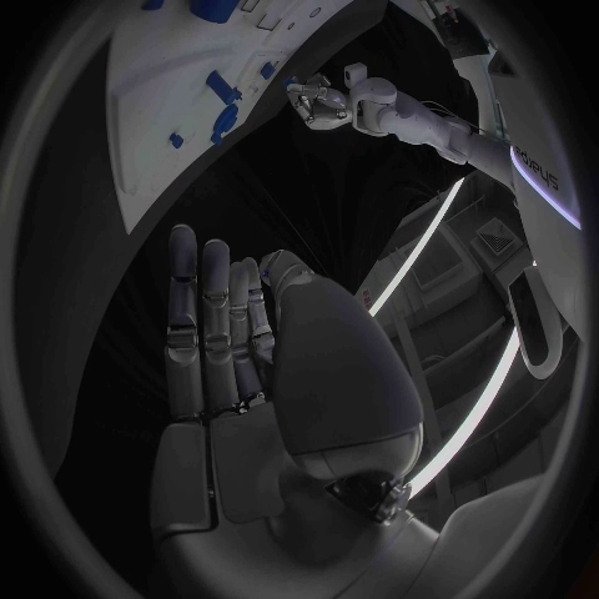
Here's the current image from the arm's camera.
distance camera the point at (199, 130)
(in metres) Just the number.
0.185
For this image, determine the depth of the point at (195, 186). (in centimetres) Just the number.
36.1
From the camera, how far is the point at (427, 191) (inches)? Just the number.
39.8
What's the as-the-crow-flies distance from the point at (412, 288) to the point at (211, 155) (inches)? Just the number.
94.4
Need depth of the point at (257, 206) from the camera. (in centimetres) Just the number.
53.8
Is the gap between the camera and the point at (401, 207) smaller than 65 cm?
Nope
